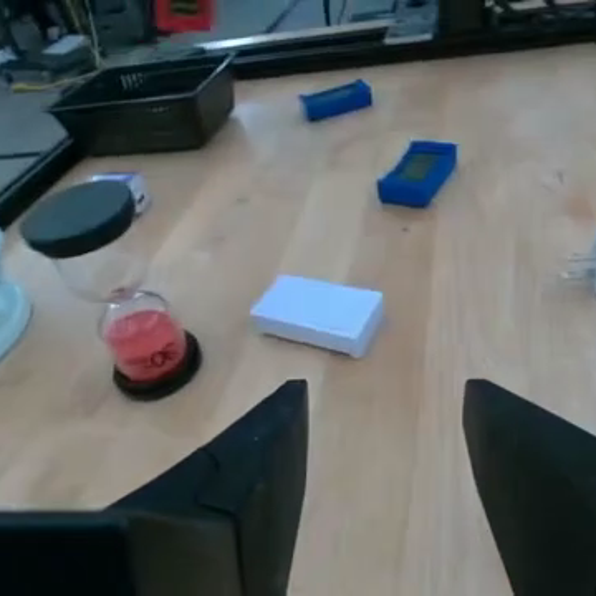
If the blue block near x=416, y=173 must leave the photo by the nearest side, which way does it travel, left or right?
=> right
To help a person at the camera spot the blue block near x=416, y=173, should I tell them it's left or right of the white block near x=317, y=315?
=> right
